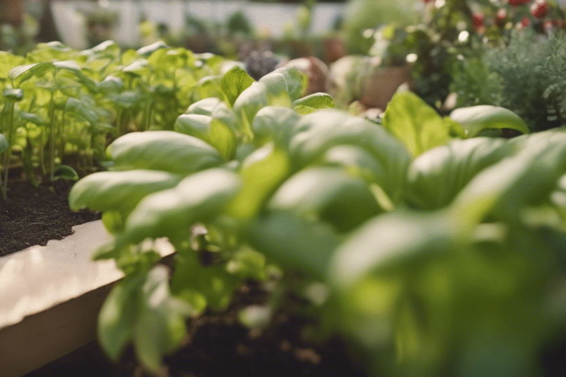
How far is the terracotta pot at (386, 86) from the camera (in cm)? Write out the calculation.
Endpoints: (407, 65), (367, 107)
True size ≈ 31.8 cm
Apparent size = sqrt((407 - 367)^2 + (107 - 65)^2) = 58 px
Focal length ≈ 560 px
Depth = focal length * true size / apparent size = 560 * 31.8 / 58 = 307.0 cm
